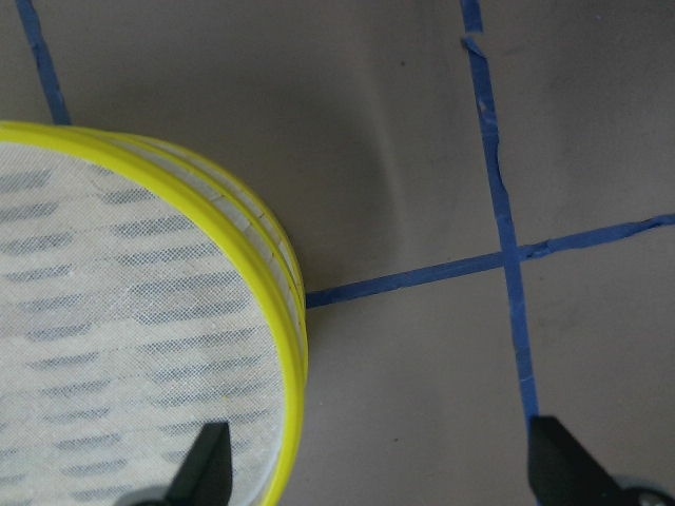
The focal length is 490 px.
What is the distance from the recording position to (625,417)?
33.2cm

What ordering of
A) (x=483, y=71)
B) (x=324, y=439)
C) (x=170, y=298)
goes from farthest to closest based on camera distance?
1. (x=324, y=439)
2. (x=483, y=71)
3. (x=170, y=298)

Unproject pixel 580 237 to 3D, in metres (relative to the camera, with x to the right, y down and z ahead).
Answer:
(0.150, -0.010, 0.305)

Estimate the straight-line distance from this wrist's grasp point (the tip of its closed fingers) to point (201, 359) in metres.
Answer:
0.098

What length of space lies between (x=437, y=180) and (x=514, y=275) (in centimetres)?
7.8

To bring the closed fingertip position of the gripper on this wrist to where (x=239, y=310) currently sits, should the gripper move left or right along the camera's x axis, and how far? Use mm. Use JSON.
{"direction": "left", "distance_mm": 56}

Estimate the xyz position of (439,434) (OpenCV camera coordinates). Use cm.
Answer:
(6.8, 12.4, 33.3)

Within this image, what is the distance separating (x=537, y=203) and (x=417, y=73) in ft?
0.352

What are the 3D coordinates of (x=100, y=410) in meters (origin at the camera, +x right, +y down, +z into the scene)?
(-0.112, 0.074, 0.230)

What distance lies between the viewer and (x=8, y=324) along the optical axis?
22.0cm

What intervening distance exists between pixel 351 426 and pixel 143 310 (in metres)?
0.174

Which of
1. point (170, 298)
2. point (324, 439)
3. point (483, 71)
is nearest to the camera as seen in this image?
point (170, 298)

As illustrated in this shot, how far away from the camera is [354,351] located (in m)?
0.320

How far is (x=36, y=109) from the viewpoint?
0.286m

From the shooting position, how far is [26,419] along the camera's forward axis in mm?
231

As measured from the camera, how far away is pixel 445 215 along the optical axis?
30.1 centimetres

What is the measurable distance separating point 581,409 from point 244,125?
0.941 ft

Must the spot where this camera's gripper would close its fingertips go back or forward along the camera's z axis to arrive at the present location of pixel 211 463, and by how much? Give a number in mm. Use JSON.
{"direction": "back", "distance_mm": 35}

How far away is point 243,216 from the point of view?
0.686 ft

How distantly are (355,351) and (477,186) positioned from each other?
0.129 m

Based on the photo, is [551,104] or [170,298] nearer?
[170,298]

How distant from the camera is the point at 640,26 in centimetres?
27.8

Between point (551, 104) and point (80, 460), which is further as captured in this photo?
point (551, 104)

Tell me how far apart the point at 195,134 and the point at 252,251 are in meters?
0.140

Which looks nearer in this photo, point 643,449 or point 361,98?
point 361,98

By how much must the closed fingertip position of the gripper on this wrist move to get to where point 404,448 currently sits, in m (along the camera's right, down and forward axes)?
(0.032, 0.076, 0.175)

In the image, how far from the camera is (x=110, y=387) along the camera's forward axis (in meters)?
0.227
